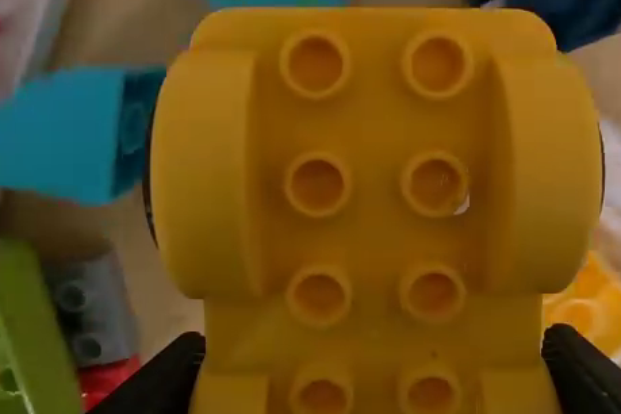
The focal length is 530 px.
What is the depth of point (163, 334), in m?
0.163
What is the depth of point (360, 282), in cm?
7.4
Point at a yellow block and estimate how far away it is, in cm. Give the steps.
Pixel: (378, 177)
Endpoints: (160, 248), (586, 248)
Span in the image = 586 − 160 = 426 px
Actual span ≈ 5.4 cm
Distance from the camera = focal length × actual span ÷ span in the image = 530 × 5.4 ÷ 426 = 6.7 cm
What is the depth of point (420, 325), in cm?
7.5
